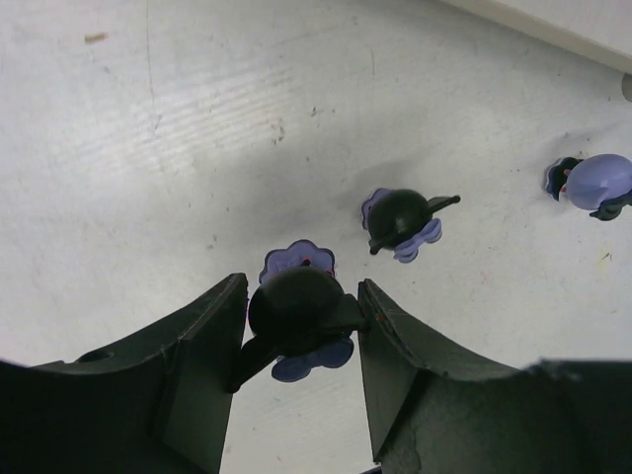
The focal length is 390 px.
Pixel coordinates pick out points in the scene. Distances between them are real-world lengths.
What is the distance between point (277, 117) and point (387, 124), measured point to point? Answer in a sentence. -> The distance is about 2.7 inches.
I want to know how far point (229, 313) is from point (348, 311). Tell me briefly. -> roughly 1.6 inches
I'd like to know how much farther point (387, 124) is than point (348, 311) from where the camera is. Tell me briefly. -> Roughly 4.5 inches.
